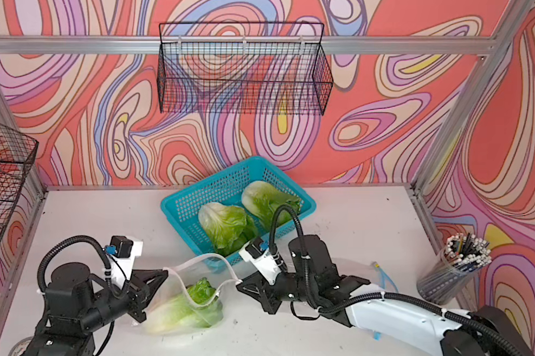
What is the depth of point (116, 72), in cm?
97.8
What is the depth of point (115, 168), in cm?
121.0
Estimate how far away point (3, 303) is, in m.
1.03
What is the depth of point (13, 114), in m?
1.05
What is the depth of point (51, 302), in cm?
57.4
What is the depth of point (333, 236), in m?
1.11
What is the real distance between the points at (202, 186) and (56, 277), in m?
0.58
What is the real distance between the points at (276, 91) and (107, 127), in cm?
47.0
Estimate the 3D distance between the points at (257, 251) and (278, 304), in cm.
12.4
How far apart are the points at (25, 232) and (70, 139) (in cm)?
30.9
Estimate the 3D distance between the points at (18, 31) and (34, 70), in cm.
9.3
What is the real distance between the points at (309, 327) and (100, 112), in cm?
77.1
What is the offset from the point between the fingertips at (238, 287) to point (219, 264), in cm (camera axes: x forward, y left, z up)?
0.7, 4.0, 4.9
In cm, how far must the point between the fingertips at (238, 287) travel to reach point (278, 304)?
10.4
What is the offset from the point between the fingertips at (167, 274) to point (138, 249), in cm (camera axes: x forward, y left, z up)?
-8.6, 3.8, 5.2
